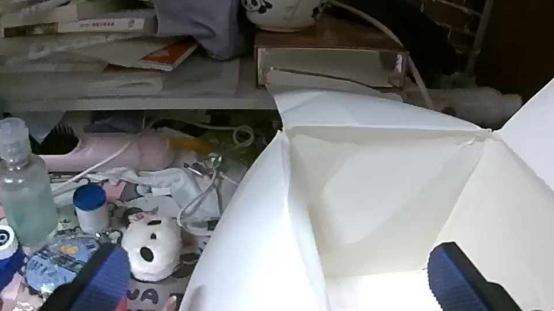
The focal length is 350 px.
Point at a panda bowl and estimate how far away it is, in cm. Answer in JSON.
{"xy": [279, 2], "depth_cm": 35.4}
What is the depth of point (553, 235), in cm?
15.8
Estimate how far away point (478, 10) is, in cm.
66.3
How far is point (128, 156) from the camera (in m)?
0.338
